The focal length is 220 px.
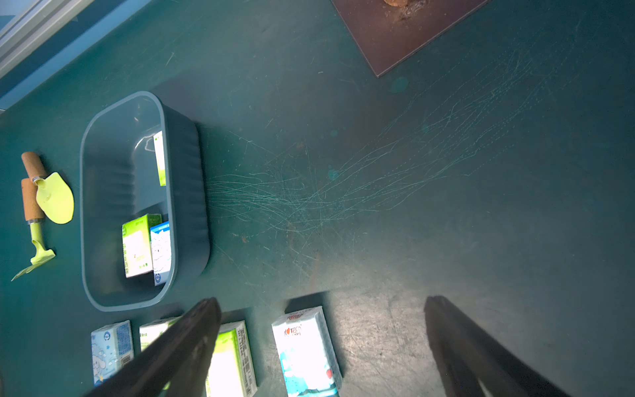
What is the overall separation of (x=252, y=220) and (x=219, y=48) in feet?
0.817

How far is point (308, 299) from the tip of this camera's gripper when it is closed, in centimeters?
17.6

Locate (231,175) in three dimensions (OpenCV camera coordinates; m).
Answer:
(-0.118, -0.018, 0.307)

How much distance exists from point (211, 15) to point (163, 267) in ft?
1.174

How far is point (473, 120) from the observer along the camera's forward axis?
0.726 feet

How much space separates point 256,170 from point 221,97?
12.3 centimetres

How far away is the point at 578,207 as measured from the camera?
0.622ft

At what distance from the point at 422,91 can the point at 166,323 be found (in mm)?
410

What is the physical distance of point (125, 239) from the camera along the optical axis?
0.322 m

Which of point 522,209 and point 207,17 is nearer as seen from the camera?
point 522,209

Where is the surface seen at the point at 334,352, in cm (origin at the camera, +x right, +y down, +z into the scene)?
(1.9, 16.3, 23.9)

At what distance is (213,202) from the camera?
31.4 cm

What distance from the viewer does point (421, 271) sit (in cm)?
22.3

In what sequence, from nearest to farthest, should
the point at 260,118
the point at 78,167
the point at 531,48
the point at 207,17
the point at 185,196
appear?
the point at 531,48, the point at 185,196, the point at 260,118, the point at 207,17, the point at 78,167

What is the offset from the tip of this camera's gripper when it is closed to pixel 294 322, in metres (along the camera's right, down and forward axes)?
(-0.024, 0.079, 0.138)

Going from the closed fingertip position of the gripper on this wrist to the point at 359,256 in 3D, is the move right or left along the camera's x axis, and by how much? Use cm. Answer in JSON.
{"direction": "right", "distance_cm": 4.6}

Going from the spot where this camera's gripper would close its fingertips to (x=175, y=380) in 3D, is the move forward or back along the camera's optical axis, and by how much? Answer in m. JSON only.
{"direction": "back", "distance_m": 0.017}

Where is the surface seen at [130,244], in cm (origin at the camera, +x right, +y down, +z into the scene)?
(-26.7, 7.4, 31.8)

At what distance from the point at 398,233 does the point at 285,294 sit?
0.482ft

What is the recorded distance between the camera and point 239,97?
31.6cm

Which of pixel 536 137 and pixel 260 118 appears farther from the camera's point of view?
pixel 260 118

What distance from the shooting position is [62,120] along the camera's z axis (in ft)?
1.483

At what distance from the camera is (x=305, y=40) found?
29.1cm

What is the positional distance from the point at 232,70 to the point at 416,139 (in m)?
0.270

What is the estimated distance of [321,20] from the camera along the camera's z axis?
286 millimetres

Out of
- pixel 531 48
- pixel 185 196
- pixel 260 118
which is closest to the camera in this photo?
pixel 531 48

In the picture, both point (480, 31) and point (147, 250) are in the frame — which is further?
point (147, 250)
